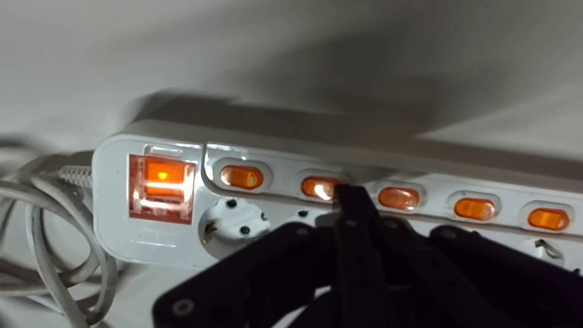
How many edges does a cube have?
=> Twelve edges
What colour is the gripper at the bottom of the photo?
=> The gripper is black.
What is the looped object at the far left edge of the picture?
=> It is a coiled electrical cable.
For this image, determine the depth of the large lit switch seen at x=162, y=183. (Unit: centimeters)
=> 18.1 centimeters
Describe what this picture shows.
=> A dark robot gripper reaches over a white power strip with a row of orange switches, lying on a pale surface with its cord bundled at the left.
